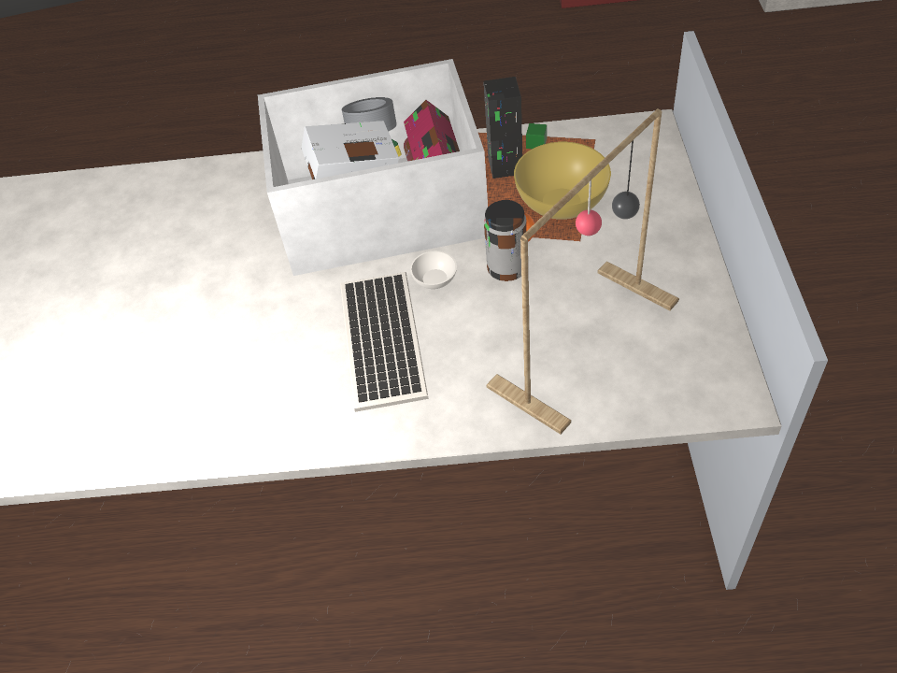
What's the depth to the bowl seen at <560, 176> in feet? Digits only.
Answer:
6.2
Is the distance from the camera to the jar seen at <504, 239> smaller than the distance from the camera to the ball seen at <589, 222>?
Answer:
no
Could you check which is nearer to the camera, pixel <623, 88> or pixel <200, 390>?
Answer:
pixel <200, 390>
